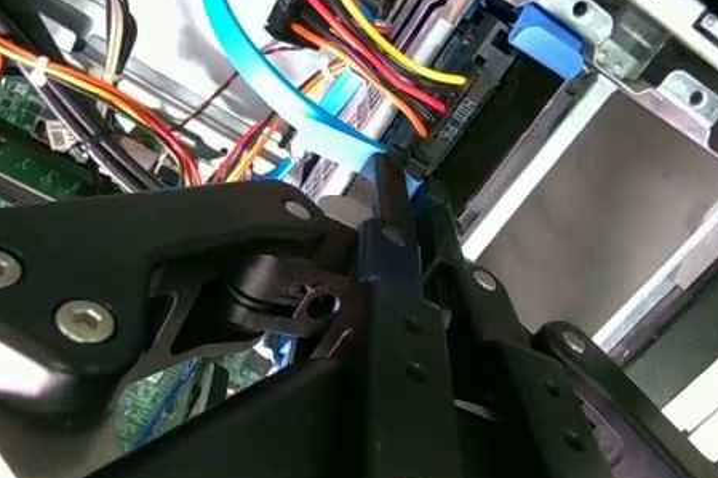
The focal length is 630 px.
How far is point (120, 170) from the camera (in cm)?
23.7
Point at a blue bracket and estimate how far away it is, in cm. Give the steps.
Pixel: (538, 37)
Edge pixels: (519, 20), (582, 69)
Size in pixels = √((582 - 519)² + (69 - 20)²) = 80 px
Actual size ≈ 1.7 cm
Depth = focal length × actual size / size in pixels = 630 × 1.7 / 80 = 13.4 cm
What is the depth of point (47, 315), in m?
0.070
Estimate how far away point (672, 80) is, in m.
0.143
